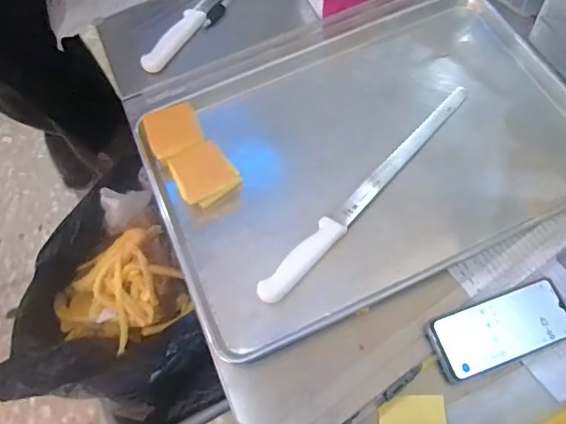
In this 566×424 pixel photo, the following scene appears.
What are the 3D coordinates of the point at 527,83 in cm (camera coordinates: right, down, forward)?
(36.0, -19.0, 67.0)

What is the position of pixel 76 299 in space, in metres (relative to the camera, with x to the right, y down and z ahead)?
(-0.308, 0.131, 0.712)

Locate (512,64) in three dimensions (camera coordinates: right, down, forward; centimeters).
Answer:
(34.6, -22.3, 68.6)

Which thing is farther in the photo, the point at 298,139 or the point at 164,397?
the point at 298,139

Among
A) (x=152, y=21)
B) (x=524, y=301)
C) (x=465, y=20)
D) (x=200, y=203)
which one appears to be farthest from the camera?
(x=152, y=21)

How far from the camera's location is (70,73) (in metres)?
1.100

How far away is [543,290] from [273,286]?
32.7 cm

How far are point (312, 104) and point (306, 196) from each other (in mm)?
153

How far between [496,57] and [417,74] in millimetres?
119

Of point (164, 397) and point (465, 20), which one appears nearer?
point (164, 397)

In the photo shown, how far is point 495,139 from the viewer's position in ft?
2.186

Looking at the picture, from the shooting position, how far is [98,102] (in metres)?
1.144

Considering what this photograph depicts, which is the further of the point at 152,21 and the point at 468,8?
the point at 152,21

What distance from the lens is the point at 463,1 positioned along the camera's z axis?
2.430 ft

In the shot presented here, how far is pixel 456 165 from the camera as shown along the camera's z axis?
67.5 centimetres

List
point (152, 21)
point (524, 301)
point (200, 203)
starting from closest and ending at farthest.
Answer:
point (524, 301) → point (200, 203) → point (152, 21)

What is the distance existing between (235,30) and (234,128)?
0.170m

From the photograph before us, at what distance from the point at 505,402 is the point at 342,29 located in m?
0.595

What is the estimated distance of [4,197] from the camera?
1473 millimetres

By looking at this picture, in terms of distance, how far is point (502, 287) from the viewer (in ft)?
1.814

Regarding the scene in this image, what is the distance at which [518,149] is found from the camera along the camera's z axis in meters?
0.650

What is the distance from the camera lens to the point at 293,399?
0.540 metres

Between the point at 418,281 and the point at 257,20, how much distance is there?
0.522 m
